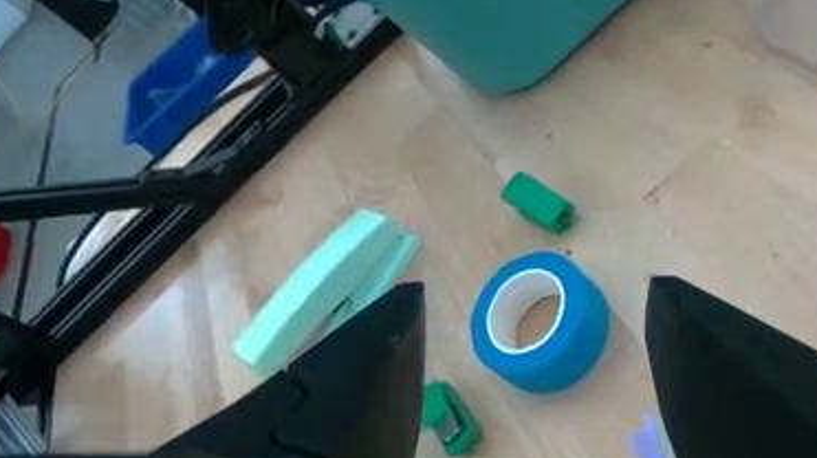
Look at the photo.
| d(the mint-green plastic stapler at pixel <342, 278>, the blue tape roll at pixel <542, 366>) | 0.145 meters |
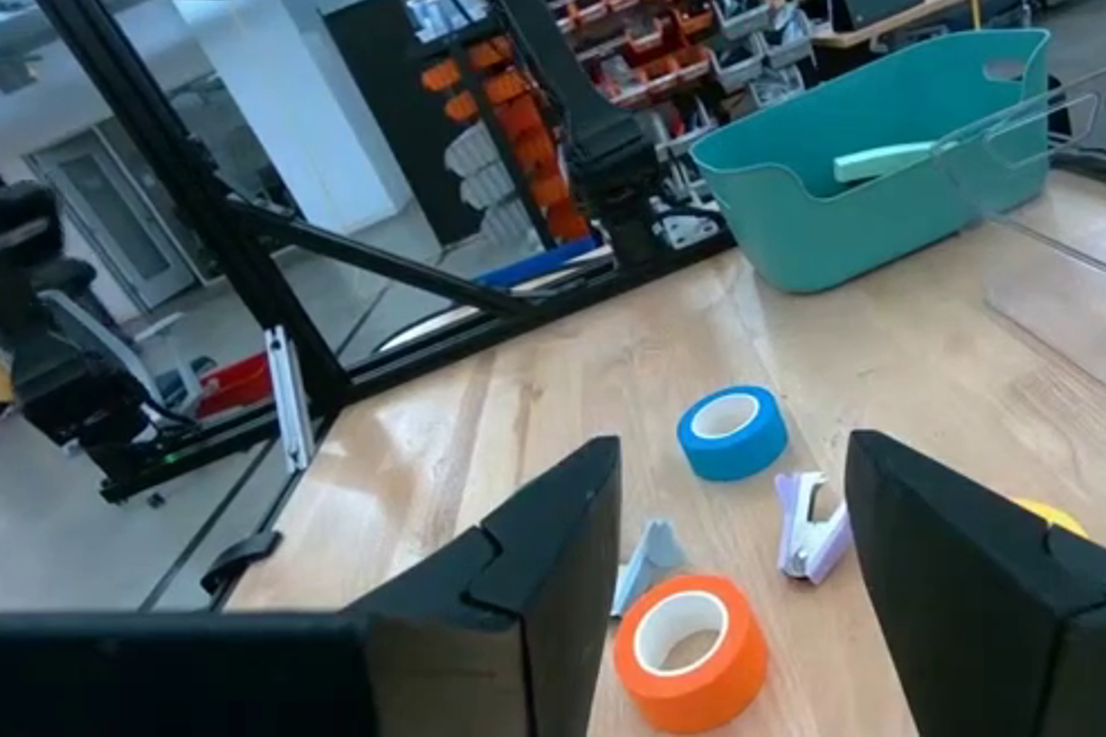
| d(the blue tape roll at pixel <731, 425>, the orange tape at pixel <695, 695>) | 0.193 meters |
